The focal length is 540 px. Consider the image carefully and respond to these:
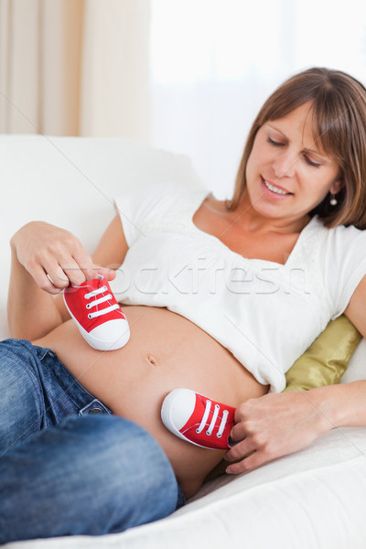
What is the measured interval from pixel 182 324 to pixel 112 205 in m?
0.47

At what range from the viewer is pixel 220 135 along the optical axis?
229 centimetres

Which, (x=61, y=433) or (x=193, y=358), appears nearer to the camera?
(x=61, y=433)

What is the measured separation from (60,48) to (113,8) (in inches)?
11.7

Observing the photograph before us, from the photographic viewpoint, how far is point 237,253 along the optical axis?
3.68ft

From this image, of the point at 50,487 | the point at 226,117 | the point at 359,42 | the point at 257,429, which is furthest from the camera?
the point at 226,117

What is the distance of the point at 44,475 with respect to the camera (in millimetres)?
561

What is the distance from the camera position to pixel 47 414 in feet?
2.84

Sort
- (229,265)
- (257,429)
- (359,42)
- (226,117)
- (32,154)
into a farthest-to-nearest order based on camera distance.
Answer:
(226,117) > (359,42) > (32,154) > (229,265) > (257,429)

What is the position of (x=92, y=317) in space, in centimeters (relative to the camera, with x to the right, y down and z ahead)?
(-15, 7, 88)

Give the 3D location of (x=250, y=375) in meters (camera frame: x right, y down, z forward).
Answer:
(0.13, 0.19, 1.02)

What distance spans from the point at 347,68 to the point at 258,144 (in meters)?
1.01

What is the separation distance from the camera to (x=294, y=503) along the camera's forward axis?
638 mm

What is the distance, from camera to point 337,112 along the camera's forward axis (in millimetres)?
1073

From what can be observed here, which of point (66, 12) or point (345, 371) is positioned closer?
point (345, 371)

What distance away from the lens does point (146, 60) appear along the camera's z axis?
2.23 meters

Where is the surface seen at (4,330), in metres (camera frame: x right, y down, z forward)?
(-0.37, 0.12, 1.10)

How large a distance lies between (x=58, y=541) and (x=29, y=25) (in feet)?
7.37

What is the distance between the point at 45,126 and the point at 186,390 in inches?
72.0

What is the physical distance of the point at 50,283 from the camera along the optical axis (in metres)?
0.88

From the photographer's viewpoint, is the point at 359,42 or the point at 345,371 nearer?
the point at 345,371

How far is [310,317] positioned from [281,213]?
237 millimetres

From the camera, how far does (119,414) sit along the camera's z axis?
0.87 meters
